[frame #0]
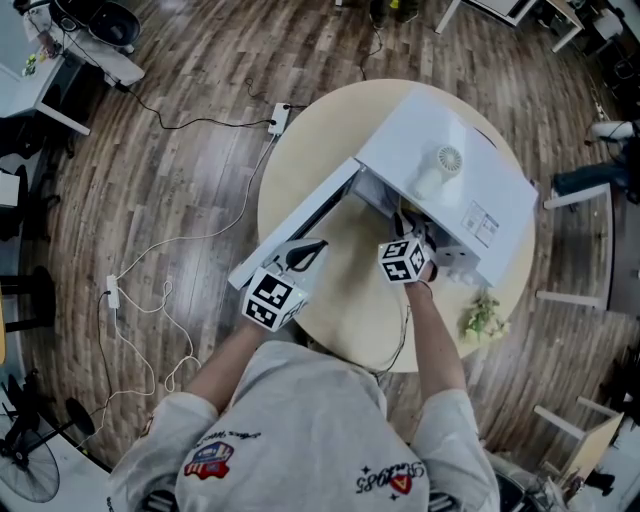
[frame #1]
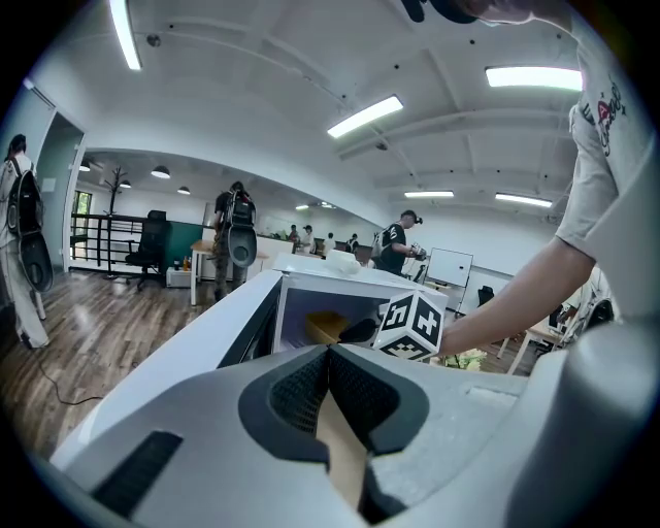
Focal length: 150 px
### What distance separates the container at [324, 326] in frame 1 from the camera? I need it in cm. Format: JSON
{"answer_cm": 47}

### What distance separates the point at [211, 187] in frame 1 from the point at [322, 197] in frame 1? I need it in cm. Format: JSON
{"answer_cm": 368}

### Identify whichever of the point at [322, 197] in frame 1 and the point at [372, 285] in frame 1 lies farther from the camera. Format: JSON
{"answer": "point at [322, 197] in frame 1"}

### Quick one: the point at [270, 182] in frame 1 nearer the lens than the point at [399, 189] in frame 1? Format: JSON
{"answer": true}

